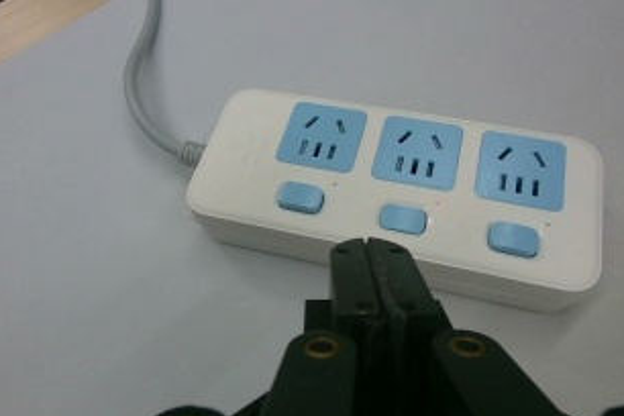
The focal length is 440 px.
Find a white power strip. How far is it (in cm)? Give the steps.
Position in the image: (323, 172)
Edges: (200, 166), (601, 231)
Size in pixels = √((601 - 200)² + (231 - 166)²) = 406 px
Actual size ≈ 16.3 cm
Distance from the camera = focal length × actual size / size in pixels = 440 × 16.3 / 406 = 17.7 cm
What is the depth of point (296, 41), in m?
0.26
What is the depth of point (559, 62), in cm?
24.2
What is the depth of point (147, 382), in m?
0.18
